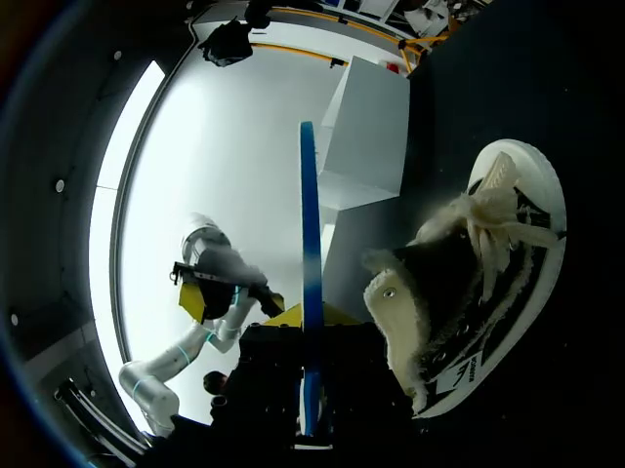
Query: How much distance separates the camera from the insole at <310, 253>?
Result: 0.08 m.
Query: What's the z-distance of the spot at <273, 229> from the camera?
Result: 1.55 m.
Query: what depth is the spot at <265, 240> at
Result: 1.54 m.
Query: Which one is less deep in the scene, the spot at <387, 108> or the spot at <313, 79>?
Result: The spot at <387, 108>.
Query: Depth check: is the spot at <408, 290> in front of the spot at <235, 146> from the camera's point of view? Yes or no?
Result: Yes.
